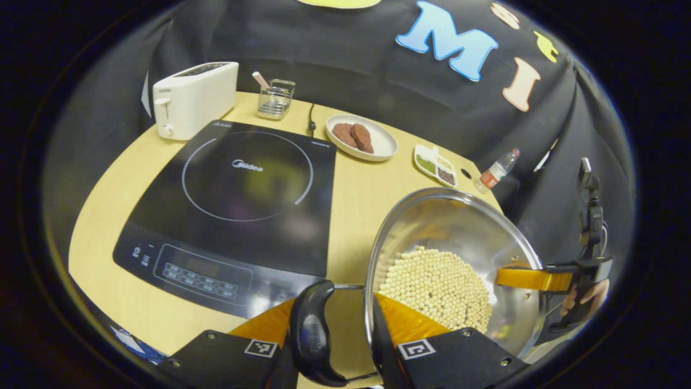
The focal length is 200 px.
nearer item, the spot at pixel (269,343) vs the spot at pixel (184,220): The spot at pixel (269,343)
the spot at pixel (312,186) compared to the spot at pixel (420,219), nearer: The spot at pixel (420,219)
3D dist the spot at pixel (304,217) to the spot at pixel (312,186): 6.8 cm
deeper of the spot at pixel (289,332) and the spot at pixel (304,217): The spot at pixel (304,217)
